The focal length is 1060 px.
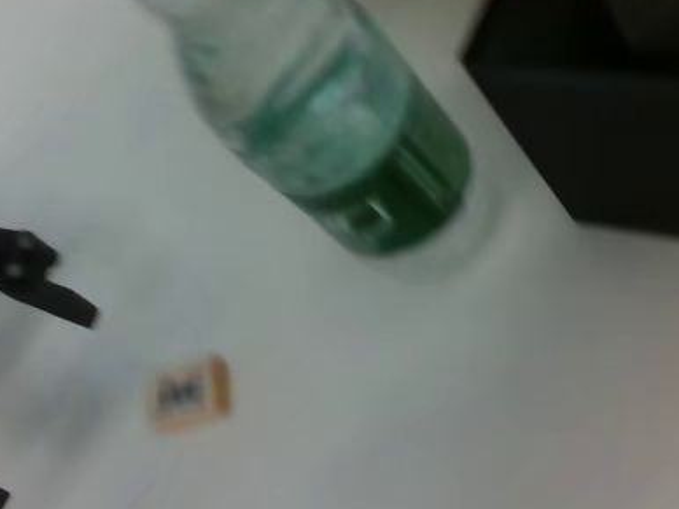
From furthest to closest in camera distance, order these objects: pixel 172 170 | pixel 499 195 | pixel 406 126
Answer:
pixel 172 170, pixel 499 195, pixel 406 126

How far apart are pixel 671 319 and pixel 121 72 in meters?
0.31

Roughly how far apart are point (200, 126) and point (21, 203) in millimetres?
108

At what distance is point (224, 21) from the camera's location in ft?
0.92

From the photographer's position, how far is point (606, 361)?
0.35 meters

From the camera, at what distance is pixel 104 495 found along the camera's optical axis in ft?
1.41

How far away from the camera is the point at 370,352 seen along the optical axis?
1.300ft

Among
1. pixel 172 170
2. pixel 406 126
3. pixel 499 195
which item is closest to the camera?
pixel 406 126

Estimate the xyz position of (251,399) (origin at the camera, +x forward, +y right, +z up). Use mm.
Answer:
(413, -34, -56)

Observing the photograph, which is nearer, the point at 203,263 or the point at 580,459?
the point at 580,459

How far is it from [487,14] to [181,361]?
0.21m

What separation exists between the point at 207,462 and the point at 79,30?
27.3cm

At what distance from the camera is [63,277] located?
19.39 inches

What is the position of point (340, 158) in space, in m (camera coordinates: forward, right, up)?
(0.318, 0.000, 0.029)

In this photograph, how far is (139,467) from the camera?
1.397 ft

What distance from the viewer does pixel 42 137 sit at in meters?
0.55

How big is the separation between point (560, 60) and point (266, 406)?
0.17m

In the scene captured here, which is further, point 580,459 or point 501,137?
point 501,137

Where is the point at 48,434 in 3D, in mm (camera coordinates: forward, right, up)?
(456, -126, -78)

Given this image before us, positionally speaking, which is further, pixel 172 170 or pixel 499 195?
pixel 172 170

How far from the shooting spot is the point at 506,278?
15.06 inches

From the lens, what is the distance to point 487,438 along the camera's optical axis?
362 mm

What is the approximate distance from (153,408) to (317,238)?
0.10m
